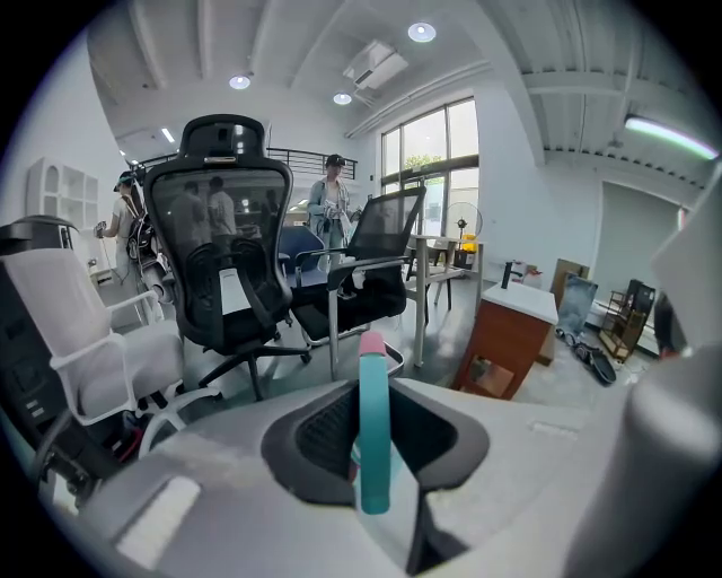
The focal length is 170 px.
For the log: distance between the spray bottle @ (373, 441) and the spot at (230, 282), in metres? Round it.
It's about 0.65 metres.
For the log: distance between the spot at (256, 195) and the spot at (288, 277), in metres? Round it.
It's about 0.59 metres.
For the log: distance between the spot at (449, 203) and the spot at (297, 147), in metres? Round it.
It's about 4.76 metres.
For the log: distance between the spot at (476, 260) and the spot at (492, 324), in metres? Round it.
It's about 2.94 metres.
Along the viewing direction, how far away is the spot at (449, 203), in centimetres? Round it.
Approximately 346 centimetres.
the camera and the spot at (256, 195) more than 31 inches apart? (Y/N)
N
